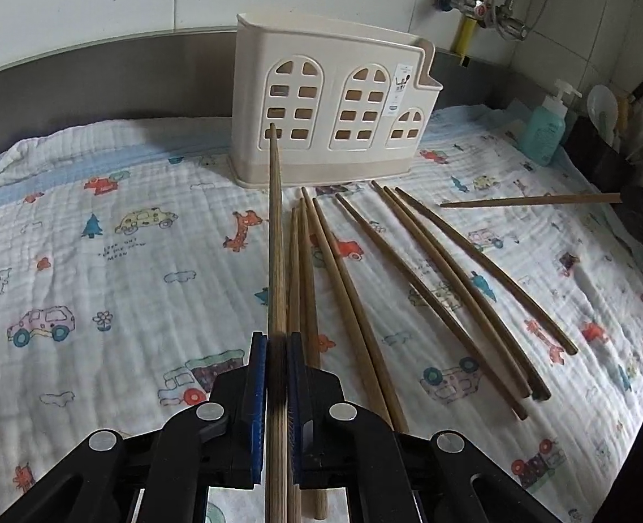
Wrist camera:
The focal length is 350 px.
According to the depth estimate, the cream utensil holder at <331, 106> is 26.2 cm from the camera.
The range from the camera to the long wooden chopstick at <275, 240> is 15.8 cm.
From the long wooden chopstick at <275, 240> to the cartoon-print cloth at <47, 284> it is 17.0 cm.
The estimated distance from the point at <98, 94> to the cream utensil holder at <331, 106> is 23.2 cm.
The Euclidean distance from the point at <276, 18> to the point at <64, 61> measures 20.5 cm.
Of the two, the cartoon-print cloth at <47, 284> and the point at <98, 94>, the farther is the point at <98, 94>.
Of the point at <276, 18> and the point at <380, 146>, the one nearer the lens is the point at <276, 18>.
